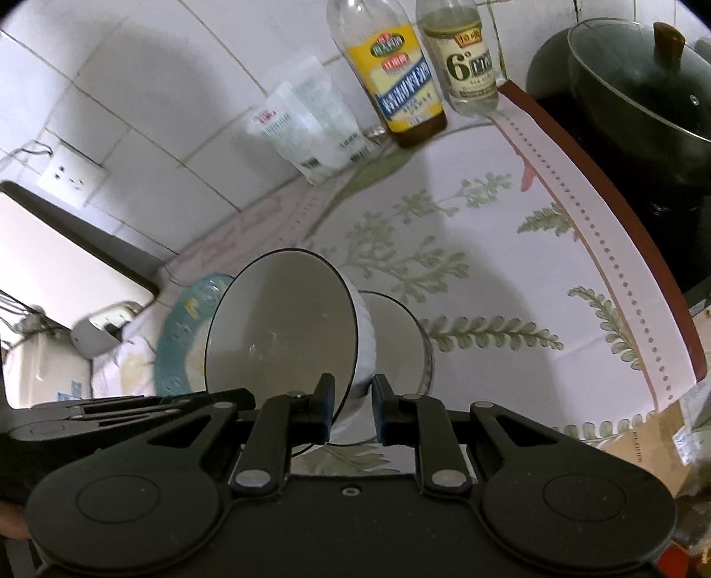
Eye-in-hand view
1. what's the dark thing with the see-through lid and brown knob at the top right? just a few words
a cooking pot
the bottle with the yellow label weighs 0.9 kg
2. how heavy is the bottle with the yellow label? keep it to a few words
0.9 kg
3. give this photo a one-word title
kitchen
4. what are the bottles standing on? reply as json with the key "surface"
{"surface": "a table with a leaf-patterned tablecloth"}
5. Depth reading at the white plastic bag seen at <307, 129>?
34.6 centimeters.
